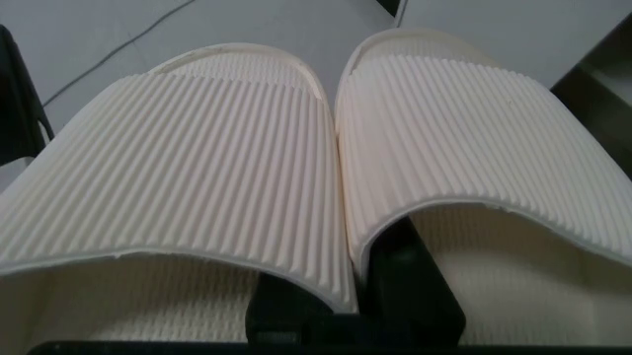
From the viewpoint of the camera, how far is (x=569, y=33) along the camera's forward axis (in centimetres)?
35.4

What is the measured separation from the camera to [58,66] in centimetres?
97.2

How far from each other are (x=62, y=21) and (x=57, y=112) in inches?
14.10

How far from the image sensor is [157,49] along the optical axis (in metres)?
0.95

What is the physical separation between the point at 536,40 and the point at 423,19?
18.9 cm

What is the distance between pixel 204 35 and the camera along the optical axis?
3.140ft

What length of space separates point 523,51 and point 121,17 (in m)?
1.12

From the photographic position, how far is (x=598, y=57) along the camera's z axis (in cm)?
41.6

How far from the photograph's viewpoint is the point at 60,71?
0.96 m

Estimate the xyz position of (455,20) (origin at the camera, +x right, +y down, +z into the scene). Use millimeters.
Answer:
(213, -231, 472)

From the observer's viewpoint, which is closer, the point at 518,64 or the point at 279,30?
the point at 518,64

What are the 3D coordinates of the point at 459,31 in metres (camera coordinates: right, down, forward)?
(0.220, -0.217, 0.475)

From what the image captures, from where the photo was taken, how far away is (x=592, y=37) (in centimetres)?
33.6

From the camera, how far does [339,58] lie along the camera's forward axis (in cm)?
90.1

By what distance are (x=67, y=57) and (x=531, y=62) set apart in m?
1.20

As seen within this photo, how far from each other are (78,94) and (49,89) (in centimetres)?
10.1

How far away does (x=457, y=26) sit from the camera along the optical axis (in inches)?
18.65

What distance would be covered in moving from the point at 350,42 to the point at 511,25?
565 mm

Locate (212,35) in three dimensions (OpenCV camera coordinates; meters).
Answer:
(-0.298, -0.417, 0.954)
